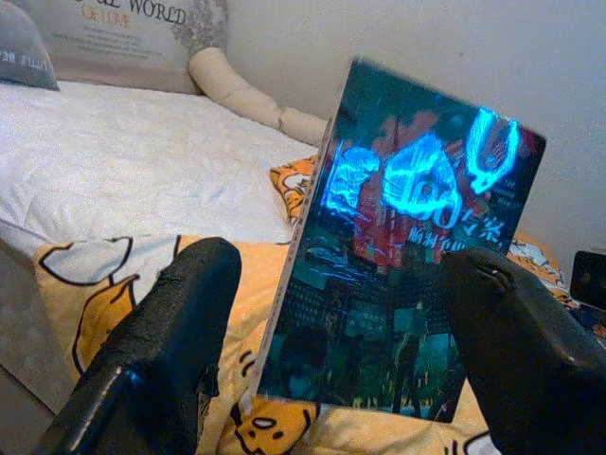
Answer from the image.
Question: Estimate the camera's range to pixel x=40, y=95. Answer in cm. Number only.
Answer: 107.5

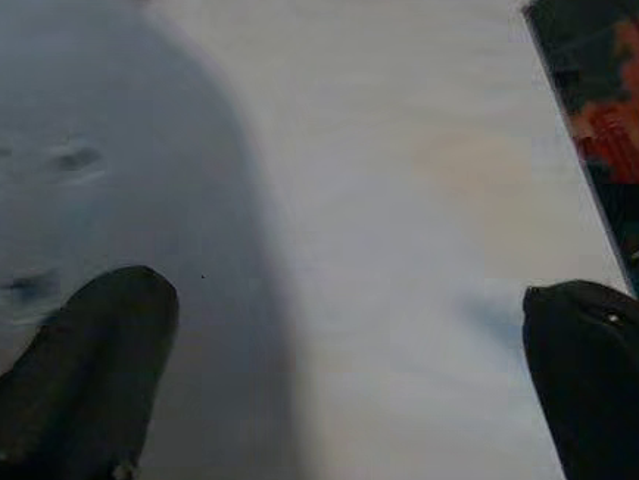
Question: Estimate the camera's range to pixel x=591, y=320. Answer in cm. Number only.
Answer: 8.1

